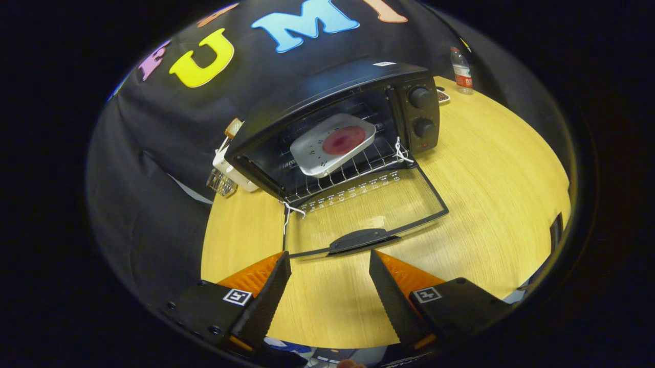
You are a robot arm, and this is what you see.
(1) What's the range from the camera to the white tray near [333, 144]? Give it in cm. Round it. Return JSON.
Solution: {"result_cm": 30}
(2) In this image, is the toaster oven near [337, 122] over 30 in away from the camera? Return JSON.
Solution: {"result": false}
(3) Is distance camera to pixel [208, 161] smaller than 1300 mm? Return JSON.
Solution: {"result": true}
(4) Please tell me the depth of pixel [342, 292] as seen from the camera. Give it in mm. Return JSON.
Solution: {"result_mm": 194}
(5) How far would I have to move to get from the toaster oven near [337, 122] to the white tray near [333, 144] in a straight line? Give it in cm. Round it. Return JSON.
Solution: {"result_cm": 8}
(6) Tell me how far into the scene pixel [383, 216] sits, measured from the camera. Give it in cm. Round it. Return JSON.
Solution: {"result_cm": 25}
